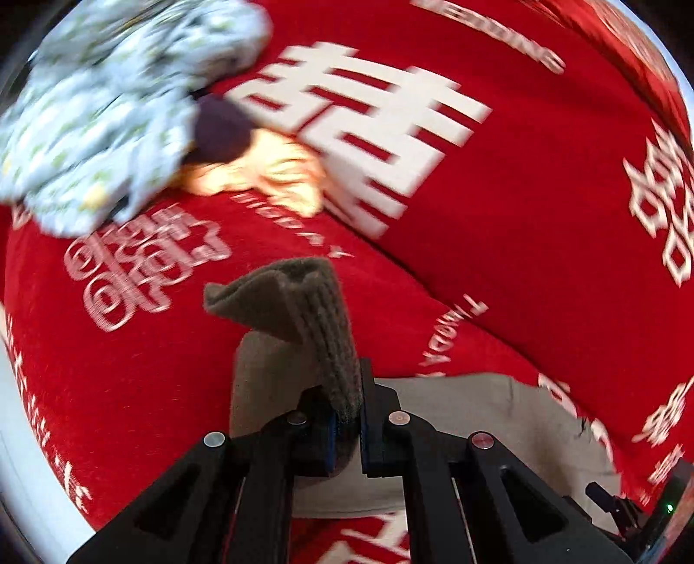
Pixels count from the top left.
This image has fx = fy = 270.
Query: Give me the range from the camera to the flat grey garment at (468,416).
A. 0.05 metres
B. 0.14 metres
C. 0.08 metres
D. 0.24 metres
Result: D
Query: Say whether point (401,373) is located less than 0.43 metres from the camera that shot this.
A. No
B. Yes
Result: B
Query: For my depth test, please say which of point (428,157) and point (273,450) is the farther object.
A. point (428,157)
B. point (273,450)
Result: A
Query: Say how far the red blanket at (520,208) is from point (284,143).
A. 0.34 metres
B. 0.54 metres
C. 0.21 metres
Result: A
Query: Which is nearest the camera out of point (284,143) and the red blanket at (520,208)?
A. the red blanket at (520,208)
B. point (284,143)
Result: A
Query: How long would a straight line from point (401,373) to the flat grey garment at (468,416) be?
A. 0.05 metres
B. 0.09 metres
Result: B
